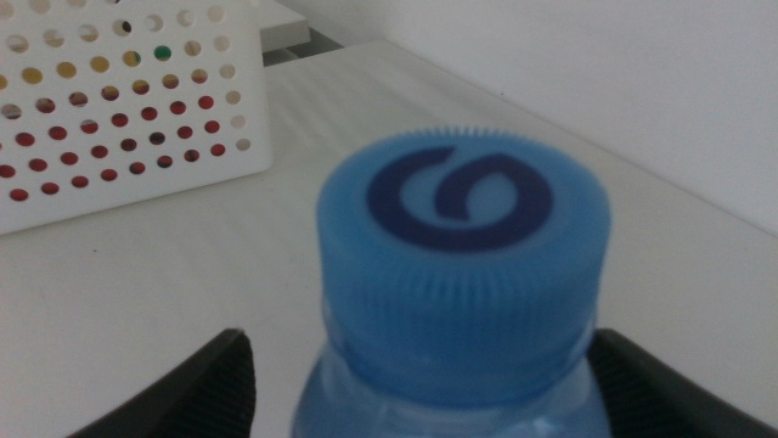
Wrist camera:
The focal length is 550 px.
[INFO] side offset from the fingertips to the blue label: Right: 4.4 cm.
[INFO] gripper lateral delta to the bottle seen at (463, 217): Right: 3.6 cm.
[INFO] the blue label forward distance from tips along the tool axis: 18.1 cm.
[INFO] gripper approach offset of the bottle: 20.0 cm.
